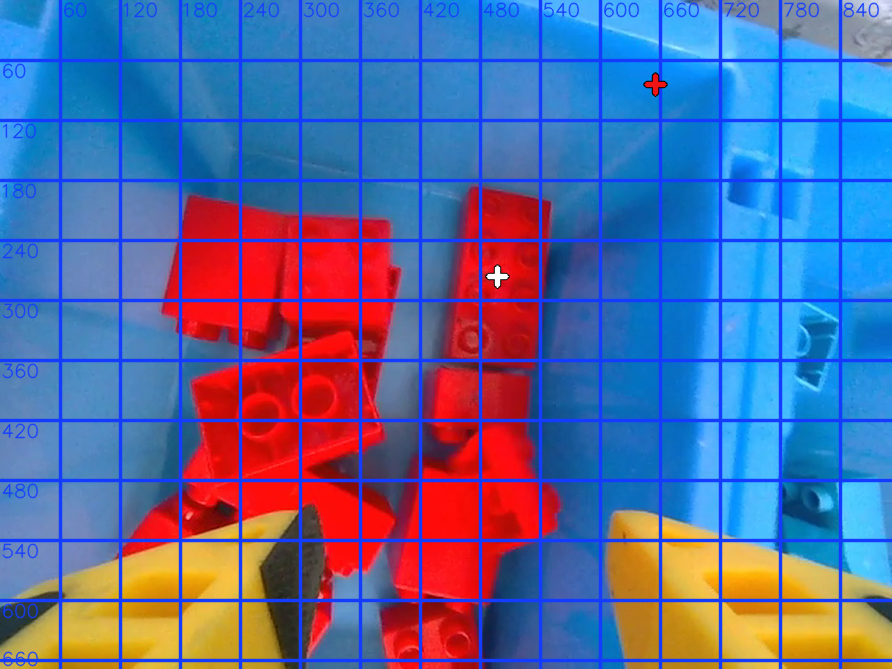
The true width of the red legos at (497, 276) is 3.2 centimetres.
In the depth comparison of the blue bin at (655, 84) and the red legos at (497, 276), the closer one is the blue bin.
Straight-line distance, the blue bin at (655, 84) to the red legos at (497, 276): 8.4 centimetres.
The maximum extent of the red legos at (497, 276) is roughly 6.3 centimetres.
